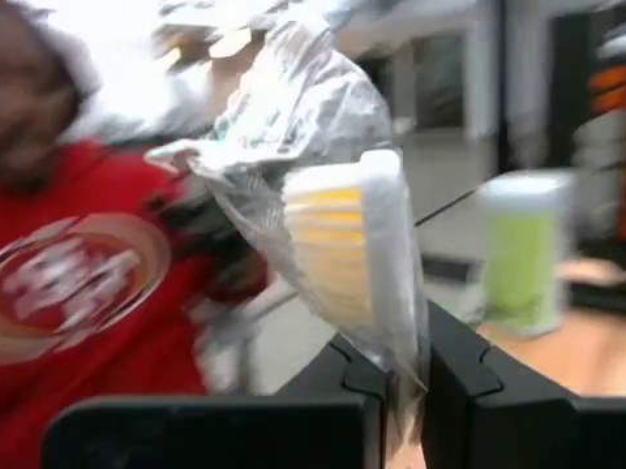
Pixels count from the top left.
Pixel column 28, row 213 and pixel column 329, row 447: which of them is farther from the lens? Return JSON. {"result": "pixel column 28, row 213"}
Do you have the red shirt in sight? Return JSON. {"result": true}
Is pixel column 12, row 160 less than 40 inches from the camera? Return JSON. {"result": true}
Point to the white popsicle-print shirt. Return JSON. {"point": null}
